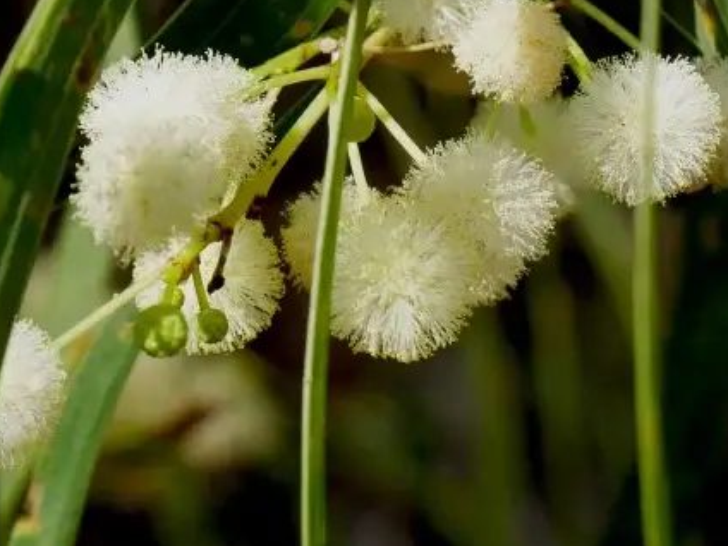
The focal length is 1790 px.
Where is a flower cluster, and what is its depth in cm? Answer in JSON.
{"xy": [430, 244], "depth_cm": 9.2}
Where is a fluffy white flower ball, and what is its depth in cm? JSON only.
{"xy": [165, 145], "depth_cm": 8.6}
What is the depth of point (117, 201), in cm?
8.5
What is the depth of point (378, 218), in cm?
9.3
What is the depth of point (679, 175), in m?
0.10
